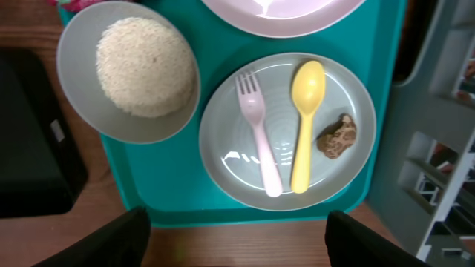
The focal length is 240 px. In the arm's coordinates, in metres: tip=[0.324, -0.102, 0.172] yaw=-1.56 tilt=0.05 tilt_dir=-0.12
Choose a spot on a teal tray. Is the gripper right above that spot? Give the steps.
Teal tray: pixel (165, 184)
Spot straight below the gripper: (236, 101)
Error right in the image ≈ -0.089 m
Error up in the image ≈ -0.111 m
Image right, in the arm's axes = (cos(yaw), sin(yaw)) = (cos(-1.56), sin(-1.56)) = (0.011, -1.000)
Image up, in the arm's axes = (-sin(yaw), cos(yaw)) = (1.000, 0.011)
Move = error right * image right + error up * image up = -0.089 * (0.011, -1.000) + (-0.111) * (1.000, 0.011) = (-0.112, 0.088) m
Target = tip + move = (0.324, -0.102) + (-0.112, 0.088) = (0.212, -0.014) m
Length of the move = sqrt((-0.112)^2 + 0.088^2) = 0.142 m
Lined up (within 0.02 m)? 0.142 >= 0.02, so no
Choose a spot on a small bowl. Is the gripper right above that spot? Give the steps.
Small bowl: pixel (132, 129)
Spot straight below the gripper: (236, 101)
Error right in the image ≈ -0.103 m
Error up in the image ≈ -0.023 m
Image right, in the arm's axes = (cos(yaw), sin(yaw)) = (cos(-1.56), sin(-1.56)) = (0.011, -1.000)
Image up, in the arm's axes = (-sin(yaw), cos(yaw)) = (1.000, 0.011)
Move = error right * image right + error up * image up = -0.103 * (0.011, -1.000) + (-0.023) * (1.000, 0.011) = (-0.024, 0.103) m
Target = tip + move = (0.324, -0.102) + (-0.024, 0.103) = (0.300, 0.001) m
Length of the move = sqrt((-0.024)^2 + 0.103^2) = 0.106 m
Lined up (within 0.02 m)? 0.106 >= 0.02, so no
